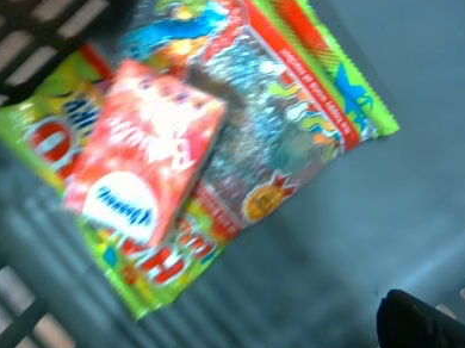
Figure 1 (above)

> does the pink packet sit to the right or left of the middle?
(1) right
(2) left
2
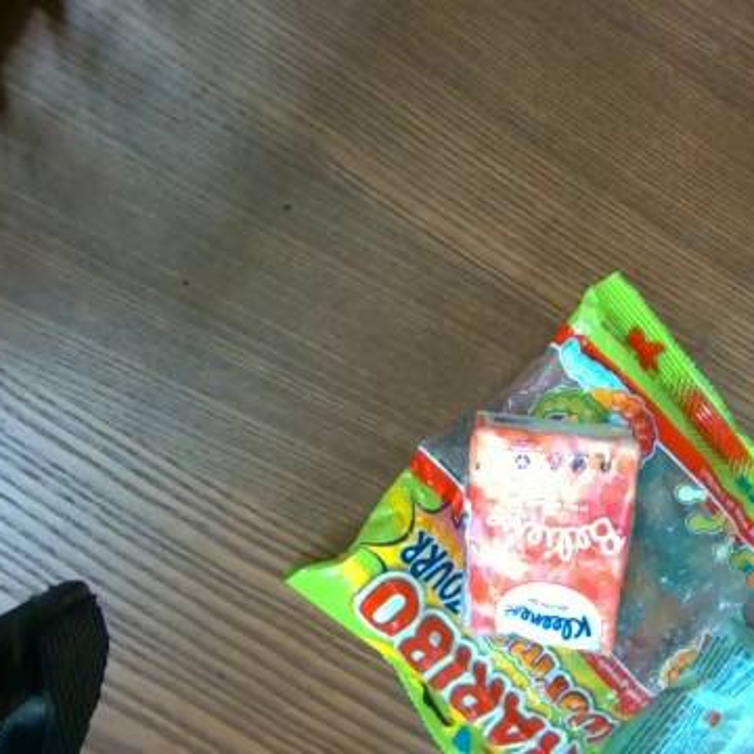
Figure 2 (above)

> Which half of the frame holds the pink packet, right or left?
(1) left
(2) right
2
